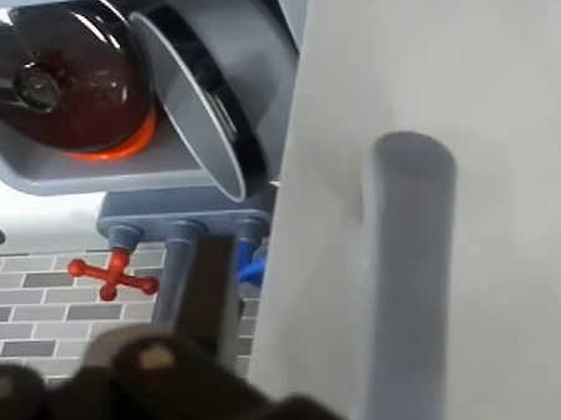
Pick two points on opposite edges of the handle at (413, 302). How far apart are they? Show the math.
Physical size ≈ 1.5 cm
Opposite edges: (366, 301), (448, 303)
Apparent size = √((448 - 366)² + (303 - 301)²) = 82 px
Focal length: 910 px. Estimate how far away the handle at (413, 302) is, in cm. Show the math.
Distance = focal length × physical size / apparent size = 910 × 1.5 / 82 = 16.6 cm
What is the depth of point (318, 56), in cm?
24.1
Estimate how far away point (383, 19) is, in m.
0.251
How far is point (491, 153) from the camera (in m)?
0.228
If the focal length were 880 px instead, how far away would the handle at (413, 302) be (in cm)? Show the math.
Distance = focal length × physical size / apparent size = 880 × 1.5 / 82 = 16.1 cm
